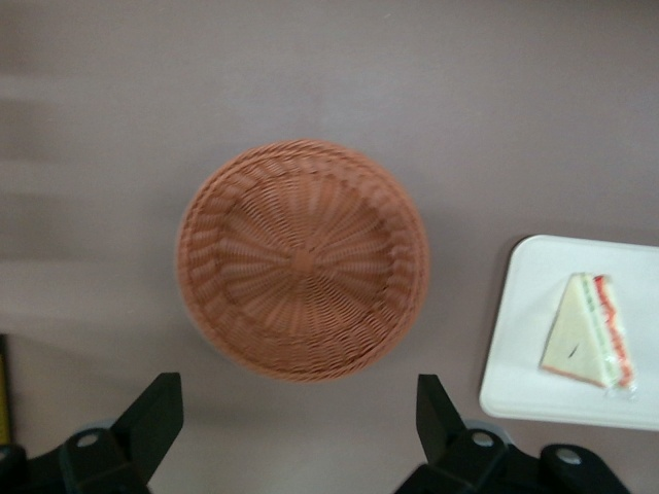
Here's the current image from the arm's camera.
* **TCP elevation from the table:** 35.5 cm
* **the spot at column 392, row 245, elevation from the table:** 2.0 cm
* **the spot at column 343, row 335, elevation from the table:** 1.9 cm
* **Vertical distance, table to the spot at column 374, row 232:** 1.6 cm
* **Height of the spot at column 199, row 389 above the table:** 0.0 cm
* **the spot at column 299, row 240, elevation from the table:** 1.5 cm
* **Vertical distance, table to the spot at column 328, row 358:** 3.8 cm
